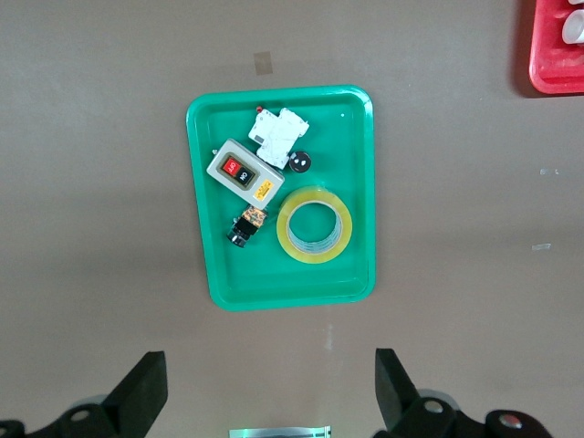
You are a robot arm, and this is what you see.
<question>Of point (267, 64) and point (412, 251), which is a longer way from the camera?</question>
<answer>Point (412, 251).</answer>
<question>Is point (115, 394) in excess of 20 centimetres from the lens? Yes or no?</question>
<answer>No.</answer>
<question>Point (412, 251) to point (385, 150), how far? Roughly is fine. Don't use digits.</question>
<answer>Seventeen centimetres.</answer>
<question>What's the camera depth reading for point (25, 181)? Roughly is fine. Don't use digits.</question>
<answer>Fifty-three centimetres.</answer>
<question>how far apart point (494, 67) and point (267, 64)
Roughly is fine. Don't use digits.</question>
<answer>Thirty-three centimetres.</answer>
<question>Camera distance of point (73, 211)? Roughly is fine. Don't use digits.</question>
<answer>Fifty-five centimetres.</answer>
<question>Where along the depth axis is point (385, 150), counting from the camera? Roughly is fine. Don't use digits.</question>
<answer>Fifty-four centimetres.</answer>
